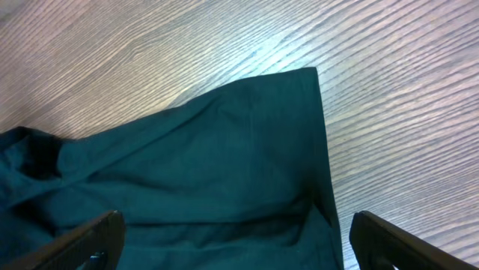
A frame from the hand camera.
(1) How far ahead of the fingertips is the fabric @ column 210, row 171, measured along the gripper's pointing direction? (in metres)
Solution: 0.204 m
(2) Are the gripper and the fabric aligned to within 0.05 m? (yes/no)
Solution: no
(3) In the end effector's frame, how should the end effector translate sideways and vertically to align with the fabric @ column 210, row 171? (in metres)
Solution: 0.037 m left; 0.110 m down
